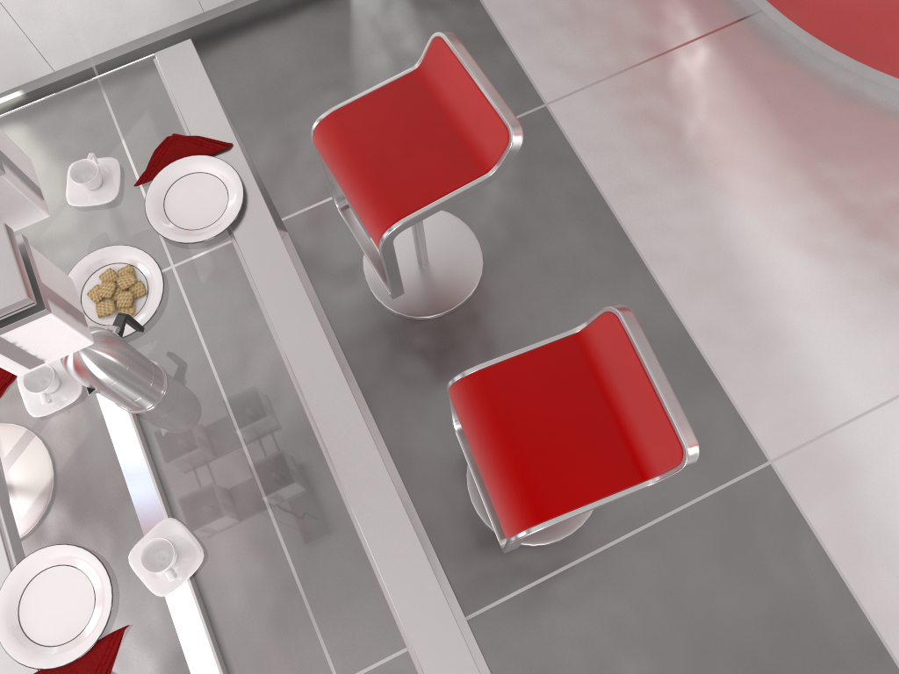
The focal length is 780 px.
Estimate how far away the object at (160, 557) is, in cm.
141.8
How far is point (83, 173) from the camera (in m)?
1.667
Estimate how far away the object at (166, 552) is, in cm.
144.4
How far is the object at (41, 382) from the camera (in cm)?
153.7
